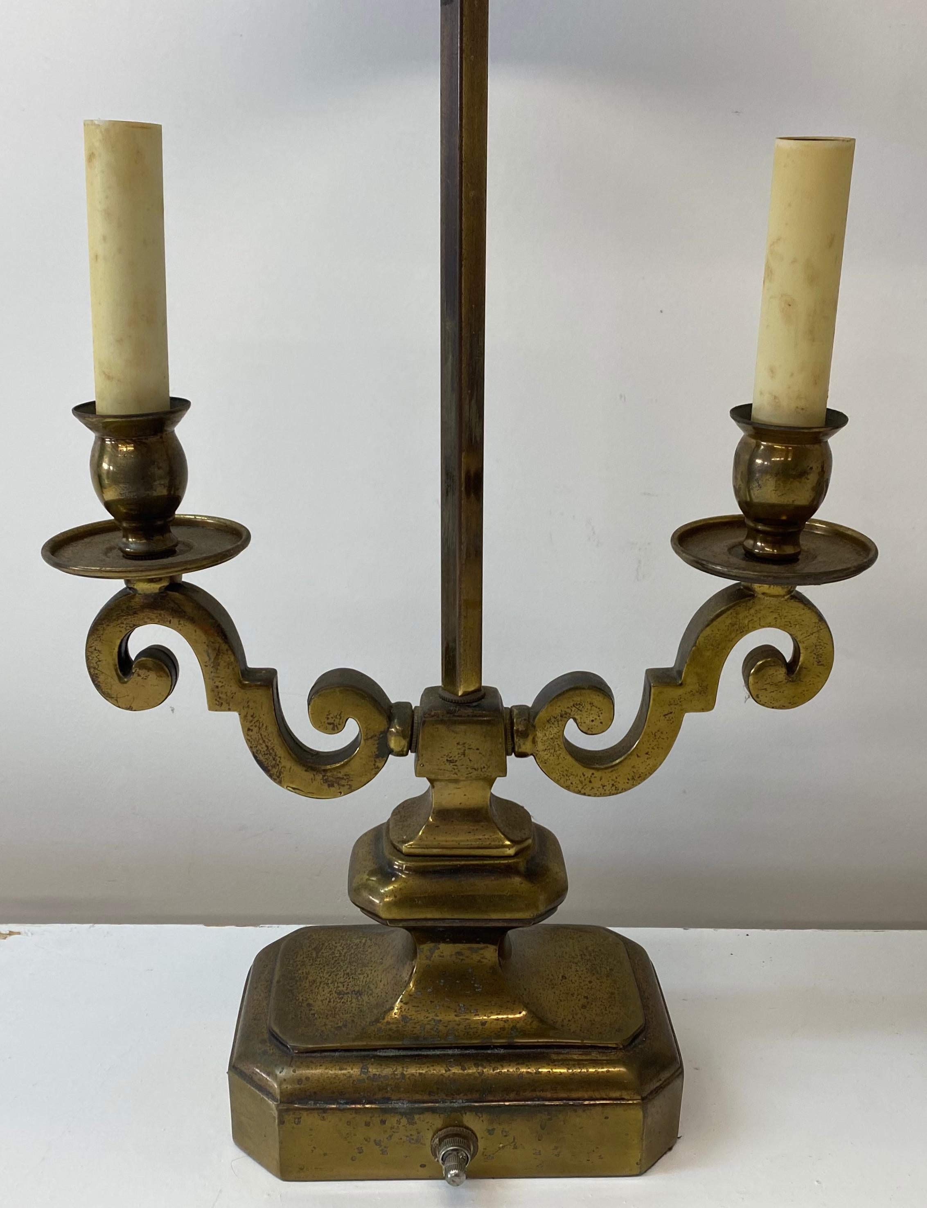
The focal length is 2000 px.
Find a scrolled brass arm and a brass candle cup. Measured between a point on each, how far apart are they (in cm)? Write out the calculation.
Scrolled brass arm: at (244, 691), depth ≈ 71.2 cm
Brass candle cup: at (780, 481), depth ≈ 66.0 cm
Offset in the image plane ≈ 19.6 cm
Depth offset = 71.2 - 66.0 = 5.2 cm
Total distance = sqrt(offset in the image plane^2 + depth offset^2) = sqrt(19.6^2 + 5.2^2) = 20.3 cm
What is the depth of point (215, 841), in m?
0.947
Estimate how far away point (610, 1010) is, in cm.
74.5
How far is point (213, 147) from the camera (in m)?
0.823
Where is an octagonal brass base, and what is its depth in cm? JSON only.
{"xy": [453, 1055], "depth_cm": 72.6}
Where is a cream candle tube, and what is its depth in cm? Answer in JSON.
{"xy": [127, 265], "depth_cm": 64.3}
